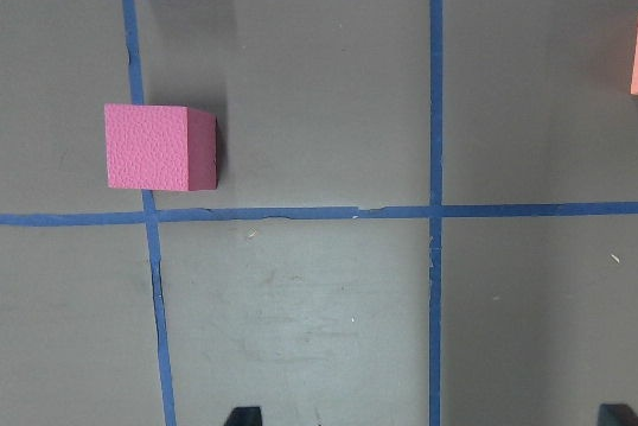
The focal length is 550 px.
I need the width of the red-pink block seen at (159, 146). Something like 7.7 centimeters.
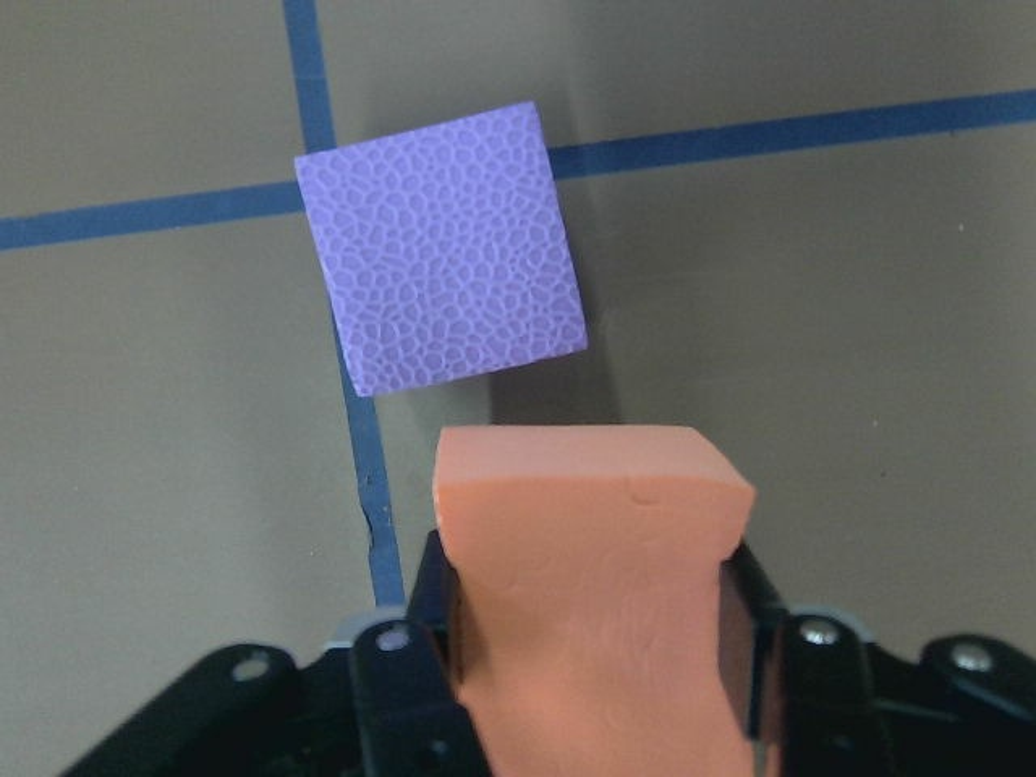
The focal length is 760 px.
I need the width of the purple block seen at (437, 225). Something like 5.8 centimeters.
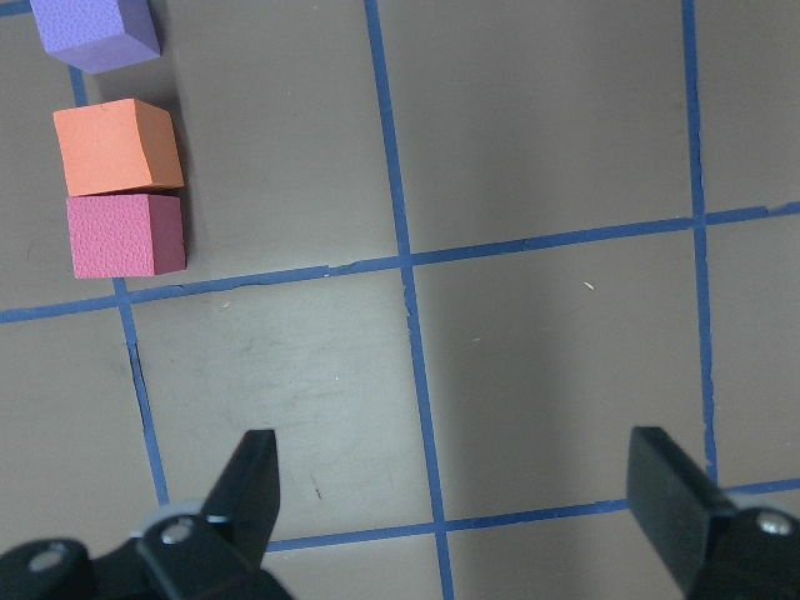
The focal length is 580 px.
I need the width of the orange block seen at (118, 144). Something like 7.9 centimeters.
